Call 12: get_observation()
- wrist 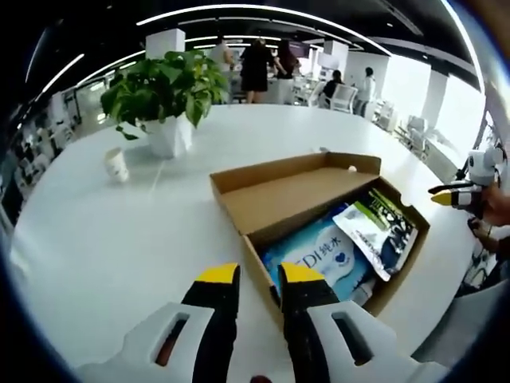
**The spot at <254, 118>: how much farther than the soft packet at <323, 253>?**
The spot at <254, 118> sits 19.5 inches further back.

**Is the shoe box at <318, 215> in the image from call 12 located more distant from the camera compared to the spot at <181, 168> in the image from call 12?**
No

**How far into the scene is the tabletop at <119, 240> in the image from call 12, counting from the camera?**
Looks like 9.0 inches.

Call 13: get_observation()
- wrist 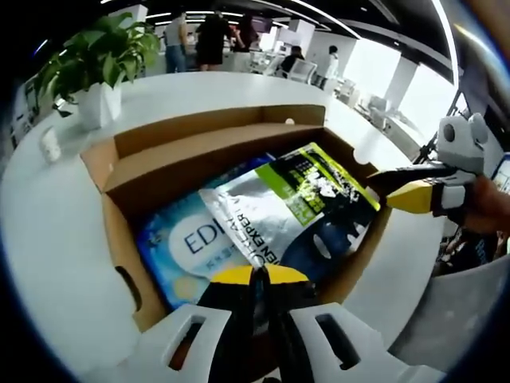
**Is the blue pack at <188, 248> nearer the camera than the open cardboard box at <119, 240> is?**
No

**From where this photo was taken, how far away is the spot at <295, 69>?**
About 92.5 inches from the camera.

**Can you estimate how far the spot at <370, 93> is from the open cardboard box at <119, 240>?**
About 210.5 inches apart.

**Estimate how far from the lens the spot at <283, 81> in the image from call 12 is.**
It's about 92.3 inches away.

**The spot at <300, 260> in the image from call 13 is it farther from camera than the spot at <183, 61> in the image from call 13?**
No

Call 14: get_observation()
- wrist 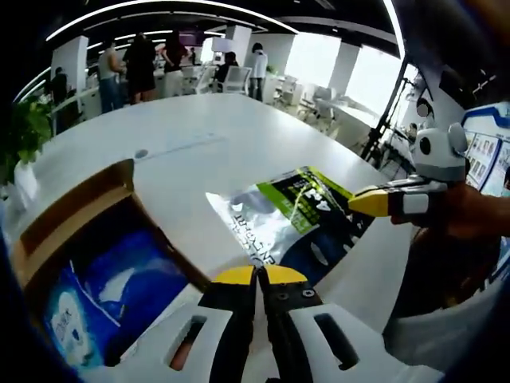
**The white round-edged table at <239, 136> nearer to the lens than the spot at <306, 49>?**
Yes

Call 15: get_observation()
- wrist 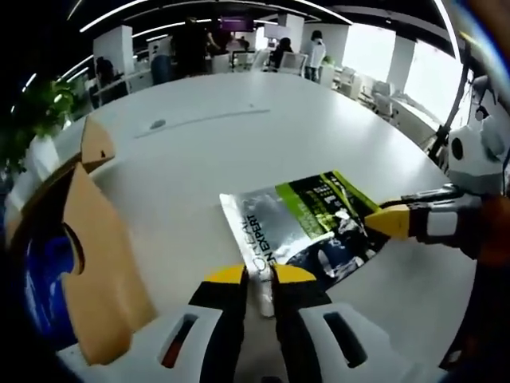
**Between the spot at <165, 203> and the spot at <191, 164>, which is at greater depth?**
The more distant is the spot at <191, 164>.

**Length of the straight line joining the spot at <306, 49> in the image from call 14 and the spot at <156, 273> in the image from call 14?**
It comes to 240.0 inches.

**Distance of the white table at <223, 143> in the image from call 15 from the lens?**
The camera is 9.5 inches from the white table at <223, 143> in the image from call 15.

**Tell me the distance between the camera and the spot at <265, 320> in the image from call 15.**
3.9 inches from the camera.

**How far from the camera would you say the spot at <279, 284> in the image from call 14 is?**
Its depth is about 3.1 inches.

